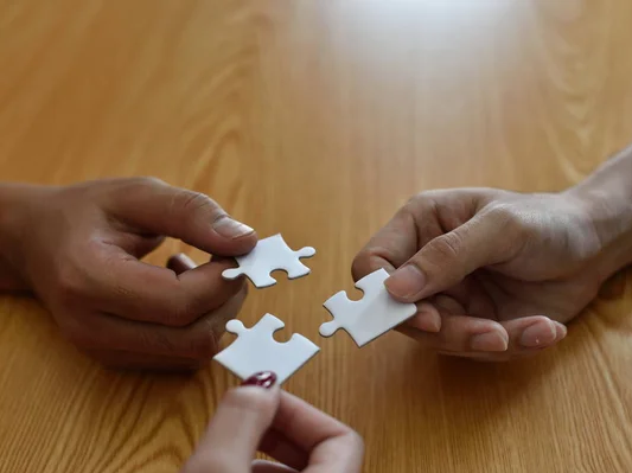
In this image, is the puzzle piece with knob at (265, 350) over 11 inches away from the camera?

yes

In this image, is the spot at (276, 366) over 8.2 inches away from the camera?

yes

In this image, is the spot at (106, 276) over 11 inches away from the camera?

yes

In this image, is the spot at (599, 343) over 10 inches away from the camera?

yes

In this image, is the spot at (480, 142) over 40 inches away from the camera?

no

